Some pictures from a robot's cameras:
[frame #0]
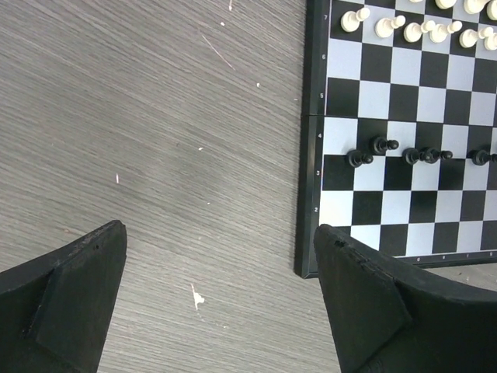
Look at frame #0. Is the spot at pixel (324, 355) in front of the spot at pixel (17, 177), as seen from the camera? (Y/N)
N
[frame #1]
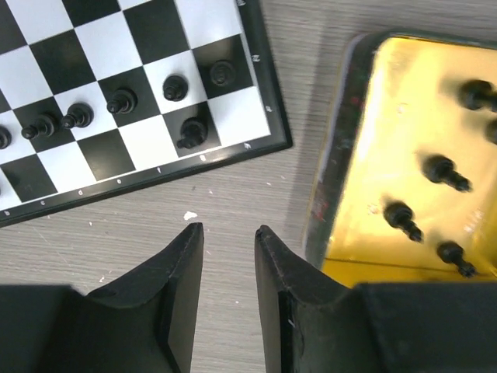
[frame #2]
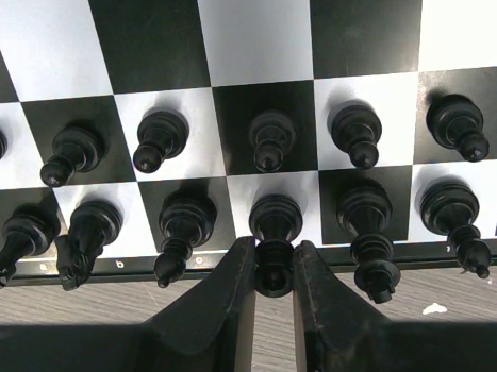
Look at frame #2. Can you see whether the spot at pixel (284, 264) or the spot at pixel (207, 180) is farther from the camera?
The spot at pixel (207, 180)
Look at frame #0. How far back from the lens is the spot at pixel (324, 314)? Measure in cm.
32.8 cm
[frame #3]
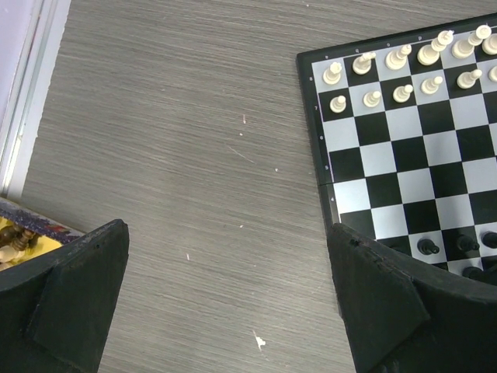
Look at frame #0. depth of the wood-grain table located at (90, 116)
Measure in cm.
24.3 cm
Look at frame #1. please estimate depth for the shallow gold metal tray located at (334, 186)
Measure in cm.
21.1 cm
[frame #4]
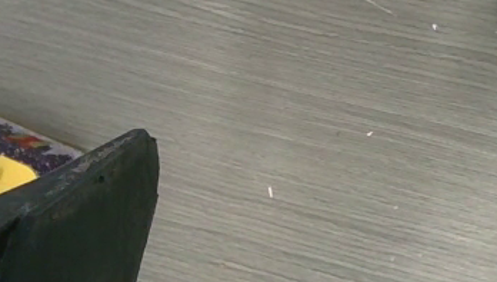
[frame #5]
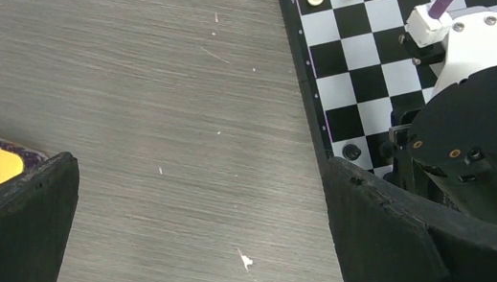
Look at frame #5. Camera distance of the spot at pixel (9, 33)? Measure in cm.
41.0 cm
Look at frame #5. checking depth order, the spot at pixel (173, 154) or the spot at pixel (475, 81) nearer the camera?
The spot at pixel (475, 81)
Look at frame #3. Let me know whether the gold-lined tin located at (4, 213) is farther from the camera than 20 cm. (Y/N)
Y
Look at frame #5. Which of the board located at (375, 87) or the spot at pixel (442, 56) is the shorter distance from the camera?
The spot at pixel (442, 56)
